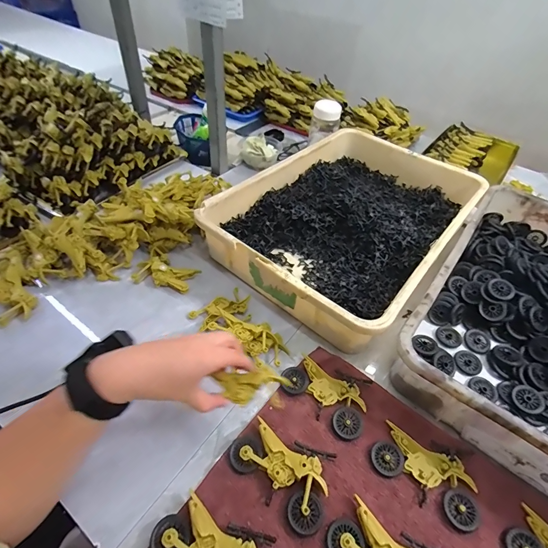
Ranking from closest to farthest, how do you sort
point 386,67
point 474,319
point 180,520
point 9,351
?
point 180,520
point 9,351
point 474,319
point 386,67

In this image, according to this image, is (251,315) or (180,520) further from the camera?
(251,315)

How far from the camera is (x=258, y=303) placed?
529mm

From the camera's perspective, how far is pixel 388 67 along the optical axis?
2.102m

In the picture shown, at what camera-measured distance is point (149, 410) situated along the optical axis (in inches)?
16.35

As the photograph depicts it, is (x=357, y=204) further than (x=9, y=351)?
Yes

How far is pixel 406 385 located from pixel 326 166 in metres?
0.494

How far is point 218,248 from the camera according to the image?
0.541 metres

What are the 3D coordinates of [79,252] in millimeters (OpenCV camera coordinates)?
(-316, -34, 525)

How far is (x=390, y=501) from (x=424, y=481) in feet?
0.150

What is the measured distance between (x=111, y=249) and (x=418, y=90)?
7.040 ft

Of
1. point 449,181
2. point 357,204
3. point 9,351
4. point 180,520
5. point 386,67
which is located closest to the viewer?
point 180,520

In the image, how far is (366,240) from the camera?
591 millimetres

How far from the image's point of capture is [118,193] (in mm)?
682

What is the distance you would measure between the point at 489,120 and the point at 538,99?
8.71 inches

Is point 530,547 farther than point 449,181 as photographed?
No

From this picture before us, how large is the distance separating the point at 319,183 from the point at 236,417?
0.486 meters

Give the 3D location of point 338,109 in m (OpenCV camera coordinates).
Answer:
(0.155, -0.399, 0.786)

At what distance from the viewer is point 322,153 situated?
75.6 centimetres

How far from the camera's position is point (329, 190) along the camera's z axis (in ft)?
2.169

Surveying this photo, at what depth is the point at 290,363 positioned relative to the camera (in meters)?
0.468

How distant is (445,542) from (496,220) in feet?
1.936

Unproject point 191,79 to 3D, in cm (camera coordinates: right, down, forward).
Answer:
(-27.0, -63.8, 106.4)
